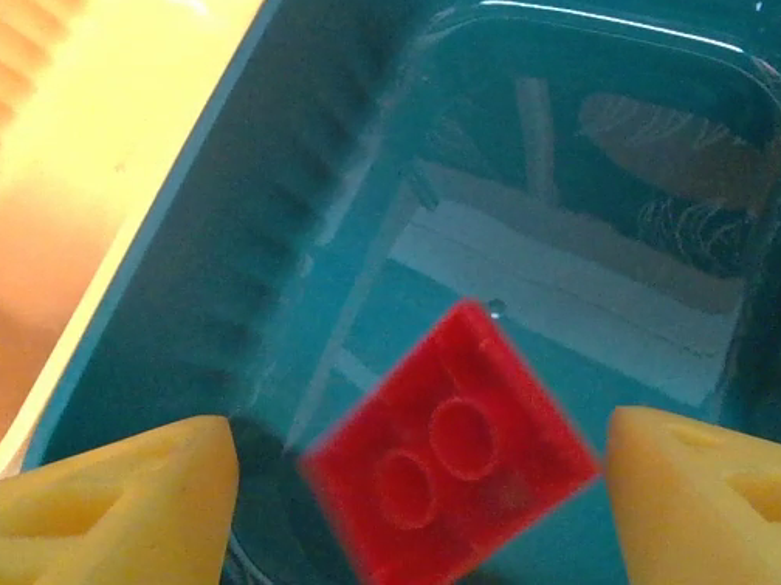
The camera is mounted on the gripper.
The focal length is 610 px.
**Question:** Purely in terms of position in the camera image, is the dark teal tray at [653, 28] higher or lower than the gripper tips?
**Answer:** higher

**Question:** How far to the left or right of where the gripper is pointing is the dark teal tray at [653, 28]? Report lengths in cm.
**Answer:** 8.0 cm to the right

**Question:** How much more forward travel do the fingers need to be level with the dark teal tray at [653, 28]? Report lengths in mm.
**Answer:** 140 mm

